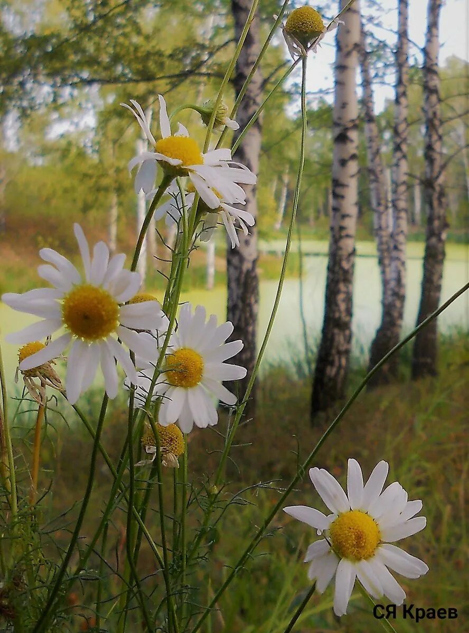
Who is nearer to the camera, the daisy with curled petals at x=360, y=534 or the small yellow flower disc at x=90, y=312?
Should be the small yellow flower disc.
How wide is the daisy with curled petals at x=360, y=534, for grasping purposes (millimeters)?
About 42 mm, judging by the image.
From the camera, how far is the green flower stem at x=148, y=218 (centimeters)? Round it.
Looks like 21 cm.
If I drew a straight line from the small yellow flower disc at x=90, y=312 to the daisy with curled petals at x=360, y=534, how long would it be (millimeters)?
That's roughly 110 mm.
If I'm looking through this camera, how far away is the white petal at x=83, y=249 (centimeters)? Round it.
The white petal at x=83, y=249 sits about 20 cm away.
